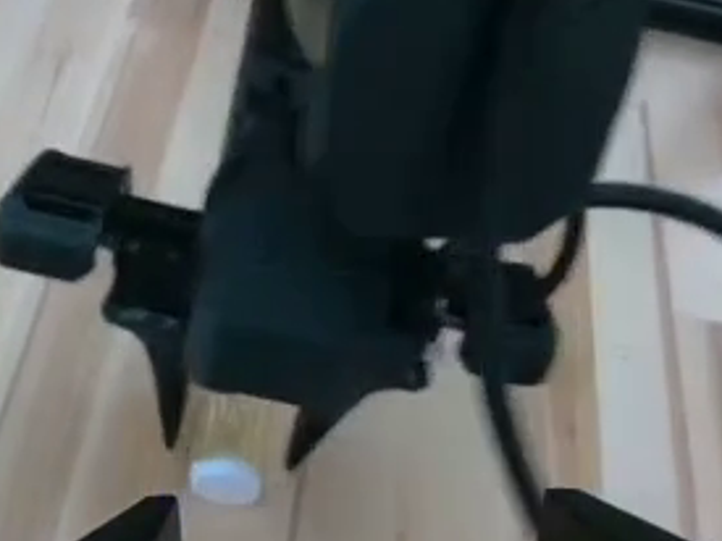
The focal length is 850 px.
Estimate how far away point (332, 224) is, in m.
0.213
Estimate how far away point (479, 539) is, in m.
0.349
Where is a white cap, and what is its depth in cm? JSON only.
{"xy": [227, 481], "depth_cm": 34.5}
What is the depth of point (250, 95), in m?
0.229
